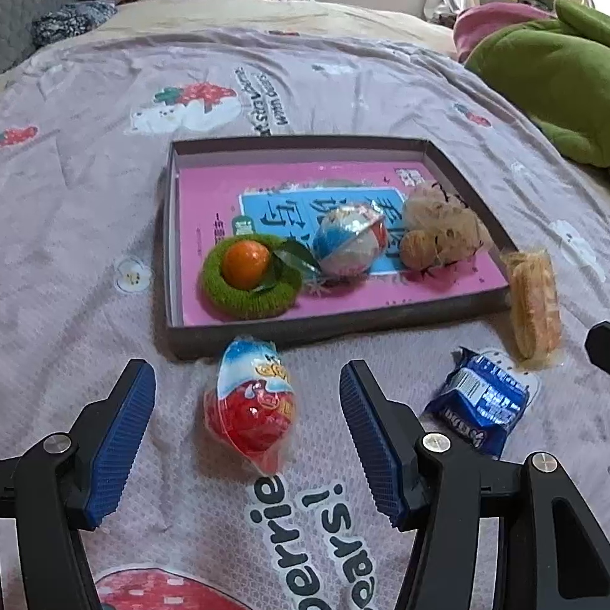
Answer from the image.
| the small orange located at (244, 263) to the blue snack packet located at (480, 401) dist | 181 millimetres. |
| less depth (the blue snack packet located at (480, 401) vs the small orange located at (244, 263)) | The blue snack packet. |
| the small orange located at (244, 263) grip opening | 32 millimetres. |
